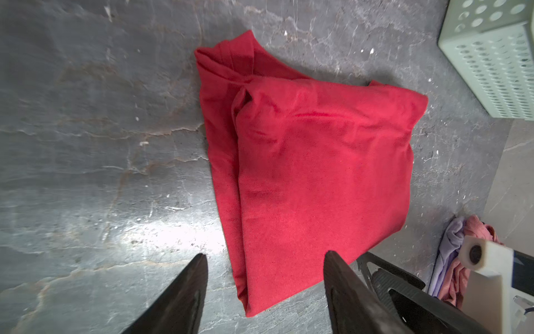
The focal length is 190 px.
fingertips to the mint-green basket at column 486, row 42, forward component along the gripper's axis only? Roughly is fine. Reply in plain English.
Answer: About 198 mm, forward only.
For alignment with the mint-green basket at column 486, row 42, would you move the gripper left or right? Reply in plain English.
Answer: The mint-green basket at column 486, row 42? right.
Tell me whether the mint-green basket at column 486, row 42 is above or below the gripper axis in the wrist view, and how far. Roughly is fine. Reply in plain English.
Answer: A correction of 105 mm up.
